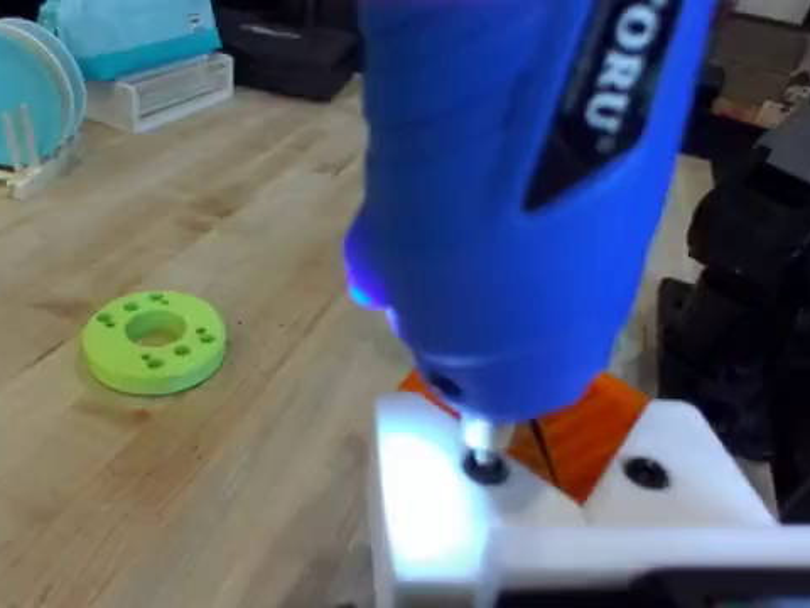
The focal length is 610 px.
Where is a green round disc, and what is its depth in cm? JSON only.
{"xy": [152, 338], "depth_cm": 41.1}
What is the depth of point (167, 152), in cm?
65.6
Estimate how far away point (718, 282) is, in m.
0.427
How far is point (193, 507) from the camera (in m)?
0.319
